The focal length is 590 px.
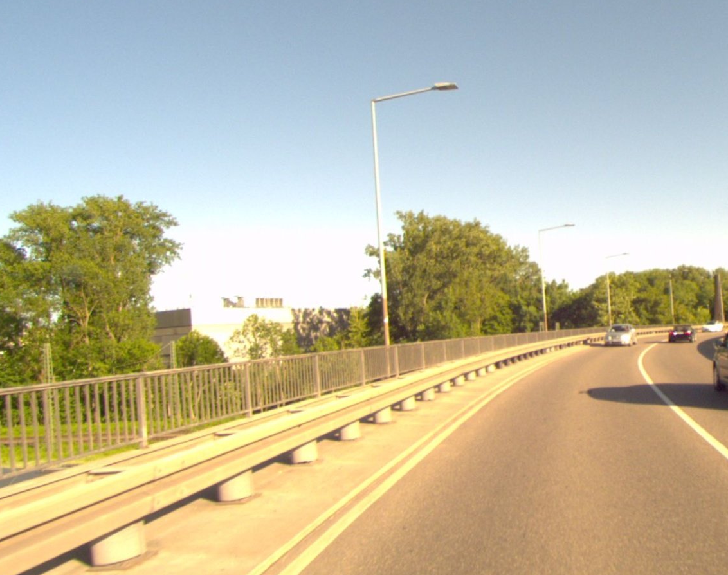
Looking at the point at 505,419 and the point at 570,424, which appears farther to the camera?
the point at 505,419

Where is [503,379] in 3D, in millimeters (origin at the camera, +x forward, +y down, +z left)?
(16198, 2587, -3933)

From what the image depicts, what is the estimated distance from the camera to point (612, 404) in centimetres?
1058

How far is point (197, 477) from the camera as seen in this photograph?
14.5ft

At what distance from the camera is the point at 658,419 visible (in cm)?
859

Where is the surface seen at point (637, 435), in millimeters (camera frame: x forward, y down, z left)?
(7740, 2132, -3927)

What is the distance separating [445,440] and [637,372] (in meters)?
10.7

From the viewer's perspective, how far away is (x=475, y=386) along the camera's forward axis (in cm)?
1464

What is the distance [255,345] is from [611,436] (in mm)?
81413

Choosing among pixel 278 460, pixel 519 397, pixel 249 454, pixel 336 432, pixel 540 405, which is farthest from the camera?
pixel 519 397

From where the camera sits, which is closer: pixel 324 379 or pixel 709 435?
pixel 709 435

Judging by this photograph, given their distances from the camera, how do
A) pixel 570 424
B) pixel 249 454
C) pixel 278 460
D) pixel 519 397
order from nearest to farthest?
pixel 249 454 → pixel 278 460 → pixel 570 424 → pixel 519 397

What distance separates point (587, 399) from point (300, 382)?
593 centimetres

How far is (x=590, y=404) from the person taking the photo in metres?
10.8

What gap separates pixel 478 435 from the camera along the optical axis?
344 inches

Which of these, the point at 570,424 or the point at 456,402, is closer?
the point at 570,424

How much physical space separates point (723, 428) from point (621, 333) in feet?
98.7

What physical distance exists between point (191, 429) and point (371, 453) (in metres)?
3.11

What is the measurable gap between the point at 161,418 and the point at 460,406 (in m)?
5.16

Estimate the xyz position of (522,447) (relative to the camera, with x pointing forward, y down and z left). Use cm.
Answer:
(760, 215, -212)

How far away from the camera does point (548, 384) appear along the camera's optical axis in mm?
15163

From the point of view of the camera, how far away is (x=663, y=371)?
55.0 ft

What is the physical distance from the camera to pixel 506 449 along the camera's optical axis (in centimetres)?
756
